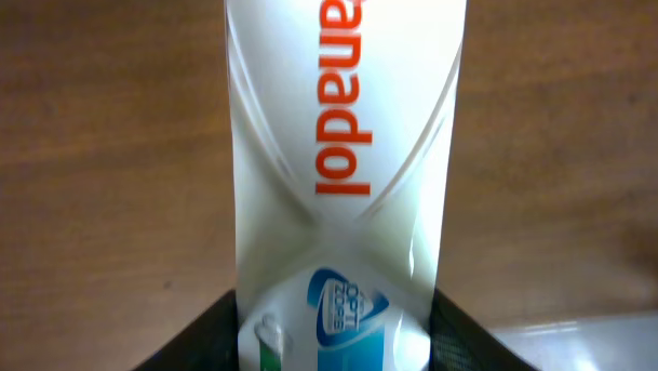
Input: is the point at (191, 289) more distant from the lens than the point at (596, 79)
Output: yep
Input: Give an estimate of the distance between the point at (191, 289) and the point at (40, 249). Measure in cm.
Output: 10
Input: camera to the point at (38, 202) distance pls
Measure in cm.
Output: 23
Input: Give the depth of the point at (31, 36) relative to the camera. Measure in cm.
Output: 22
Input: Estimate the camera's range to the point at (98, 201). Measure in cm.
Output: 23
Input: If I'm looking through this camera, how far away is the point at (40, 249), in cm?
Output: 23
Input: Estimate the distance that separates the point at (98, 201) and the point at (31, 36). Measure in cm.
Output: 11
